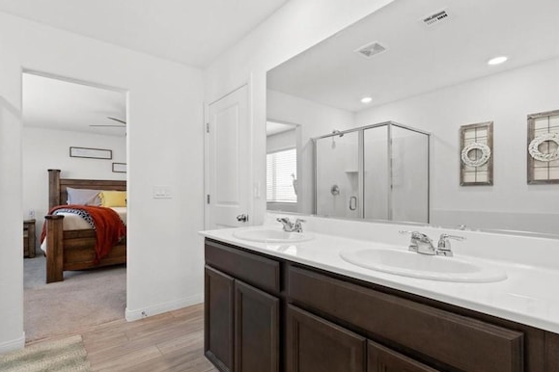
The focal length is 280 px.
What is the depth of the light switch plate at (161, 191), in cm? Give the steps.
Edge pixels: (152, 192), (172, 192)
Physical size: about 18.9 cm
Apparent size = 172 - 152 = 20 px
Depth = focal length * physical size / apparent size = 280 * 18.9 / 20 = 264.6 cm
